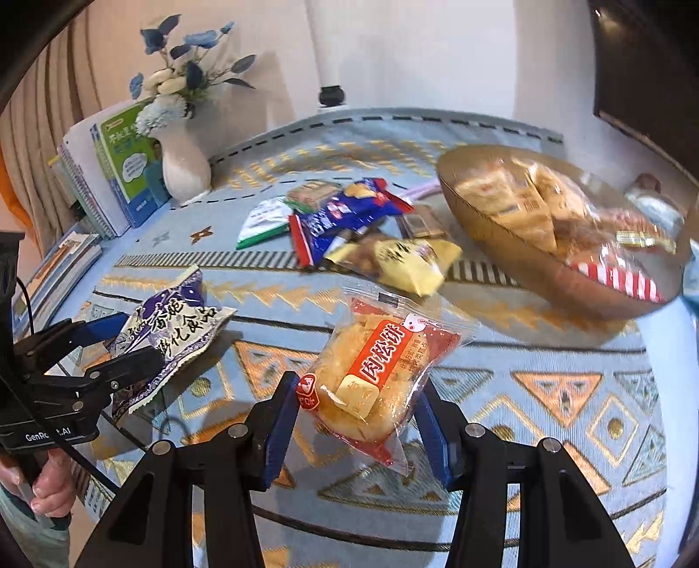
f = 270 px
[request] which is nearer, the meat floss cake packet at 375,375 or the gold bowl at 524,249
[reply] the meat floss cake packet
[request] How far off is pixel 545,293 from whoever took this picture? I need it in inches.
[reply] 6 in
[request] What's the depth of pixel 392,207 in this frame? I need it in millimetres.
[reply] 205 mm
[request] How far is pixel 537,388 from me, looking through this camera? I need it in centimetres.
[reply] 14 cm
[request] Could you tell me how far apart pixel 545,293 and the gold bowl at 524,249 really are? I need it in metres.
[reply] 0.04 m
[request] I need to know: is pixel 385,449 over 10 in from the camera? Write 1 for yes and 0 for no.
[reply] 0
